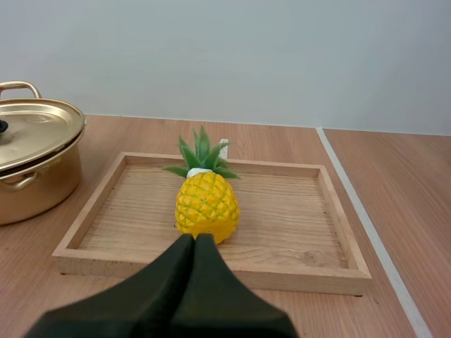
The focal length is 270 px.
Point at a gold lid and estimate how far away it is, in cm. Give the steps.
Location: (43, 124)
Opposite edges: (8, 126), (82, 126)
Span in the image = 82 − 8 = 74 px
Physical span ≈ 7.4 cm
Depth = focal length × physical span ÷ span in the image = 270 × 7.4 ÷ 74 = 27.0 cm
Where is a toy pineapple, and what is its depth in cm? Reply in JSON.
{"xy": [207, 209], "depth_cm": 21.8}
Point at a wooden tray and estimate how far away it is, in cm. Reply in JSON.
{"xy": [293, 243], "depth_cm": 26.2}
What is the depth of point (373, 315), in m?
0.216
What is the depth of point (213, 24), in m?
0.388
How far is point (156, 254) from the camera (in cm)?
24.3
